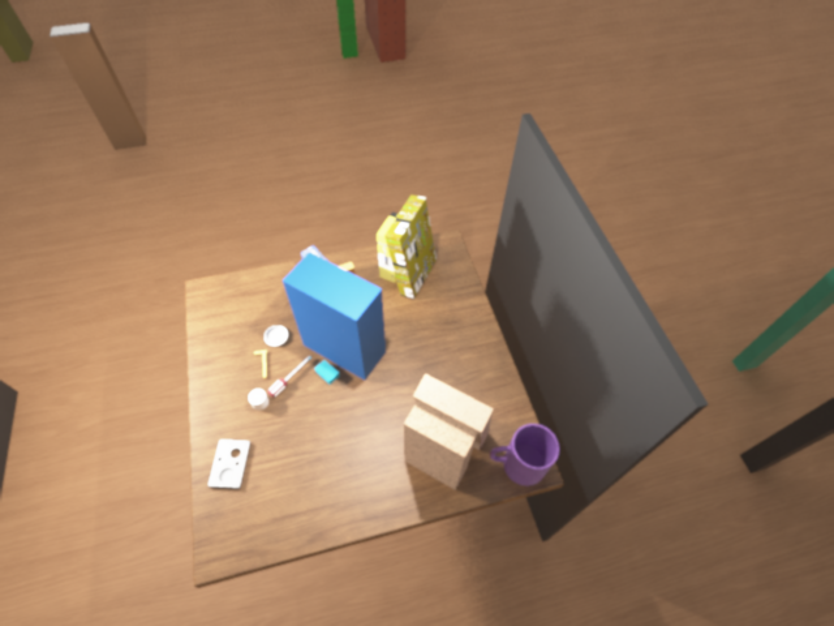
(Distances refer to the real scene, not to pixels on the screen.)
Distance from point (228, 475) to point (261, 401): 16.4 centimetres
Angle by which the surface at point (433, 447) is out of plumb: 1°
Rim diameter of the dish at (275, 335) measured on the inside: 5.2 centimetres
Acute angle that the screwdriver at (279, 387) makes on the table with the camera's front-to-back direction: 37°
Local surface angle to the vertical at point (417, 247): 10°
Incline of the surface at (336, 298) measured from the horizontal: 0°
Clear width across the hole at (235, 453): 2.3 centimetres
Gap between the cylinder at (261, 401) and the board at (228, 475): 7.4 centimetres
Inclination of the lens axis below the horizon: 56°
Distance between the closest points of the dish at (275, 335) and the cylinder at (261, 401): 12.5 centimetres
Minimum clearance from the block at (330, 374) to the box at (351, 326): 1.3 centimetres
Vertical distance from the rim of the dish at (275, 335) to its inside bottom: 0.7 centimetres
